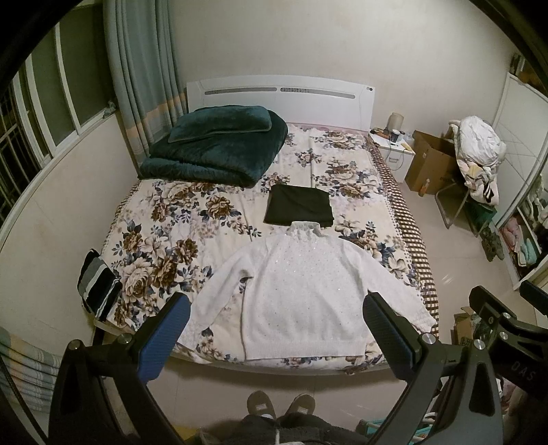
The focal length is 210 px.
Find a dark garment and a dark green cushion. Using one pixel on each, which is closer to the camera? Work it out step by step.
Dark garment: pixel (290, 203), depth ≈ 100.9 cm
Dark green cushion: pixel (204, 122), depth ≈ 115.8 cm
Comparison: 100.9 < 115.8
Closer: dark garment
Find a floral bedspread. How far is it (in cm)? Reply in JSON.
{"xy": [172, 232], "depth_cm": 90.6}
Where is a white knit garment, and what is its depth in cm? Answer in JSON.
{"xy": [311, 280], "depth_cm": 77.2}
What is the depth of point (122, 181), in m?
1.210
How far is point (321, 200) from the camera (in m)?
1.002
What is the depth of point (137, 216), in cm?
95.2
